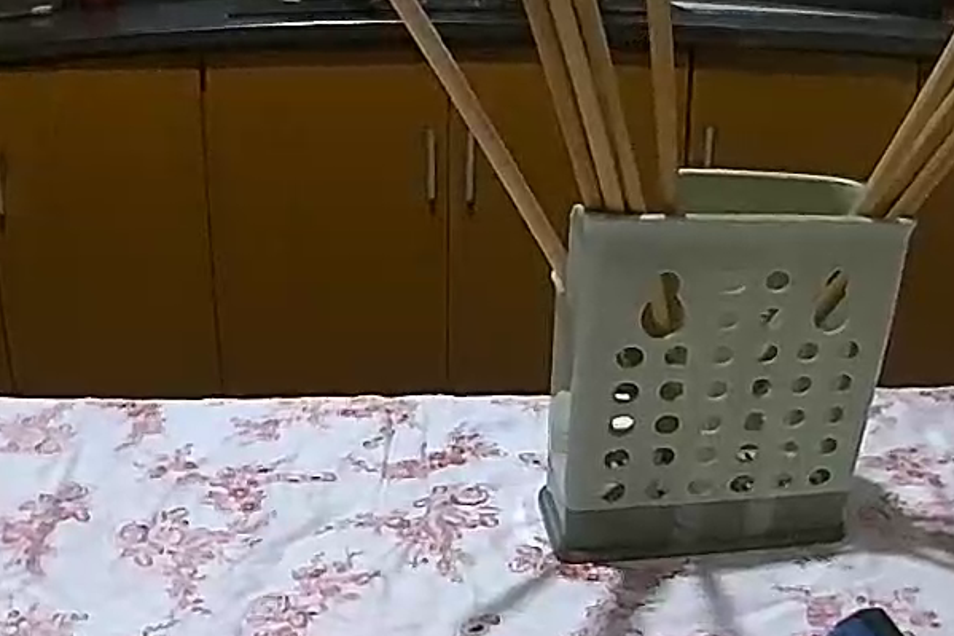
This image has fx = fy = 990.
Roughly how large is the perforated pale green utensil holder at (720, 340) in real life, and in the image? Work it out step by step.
True size ~ 15.8 cm
Edges: (711, 551), (742, 171)
Size in the image = sqrt((742 - 711)**2 + (551 - 171)**2) = 381 px
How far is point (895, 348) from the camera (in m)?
1.657
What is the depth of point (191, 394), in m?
1.659
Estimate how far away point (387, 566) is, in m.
0.385
